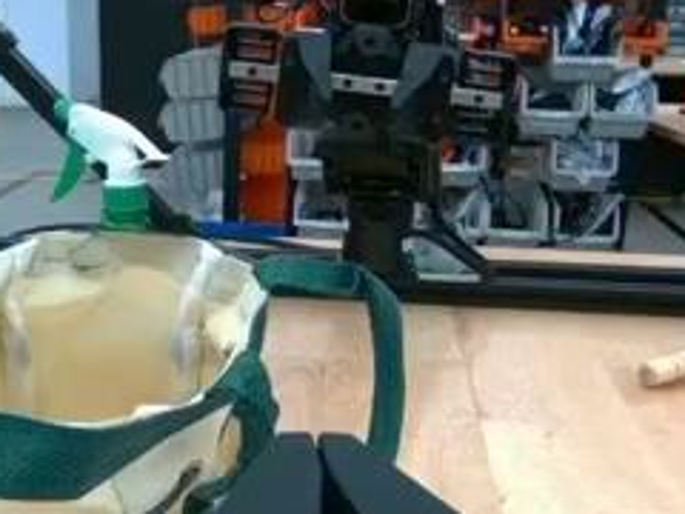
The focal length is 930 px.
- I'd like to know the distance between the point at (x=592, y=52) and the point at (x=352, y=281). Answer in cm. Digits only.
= 227.1
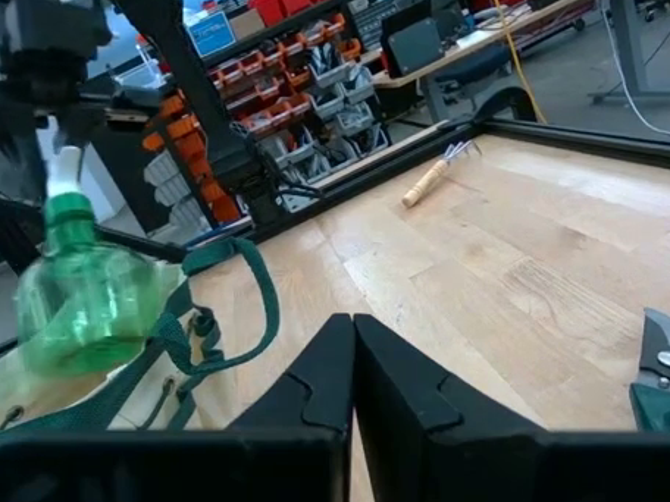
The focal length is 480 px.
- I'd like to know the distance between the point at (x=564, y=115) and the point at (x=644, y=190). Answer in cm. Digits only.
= 330.6
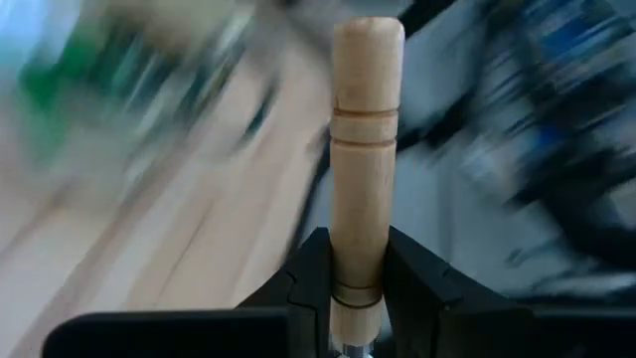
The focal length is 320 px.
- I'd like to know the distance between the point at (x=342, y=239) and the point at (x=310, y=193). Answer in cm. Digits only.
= 38.6
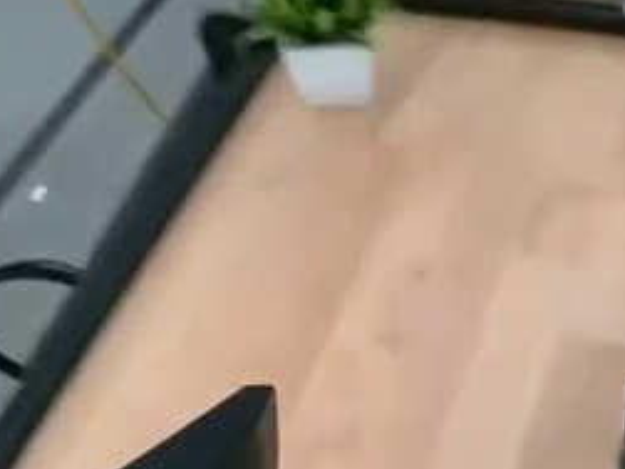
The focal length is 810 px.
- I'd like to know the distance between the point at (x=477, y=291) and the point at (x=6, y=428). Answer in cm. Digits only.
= 32.1
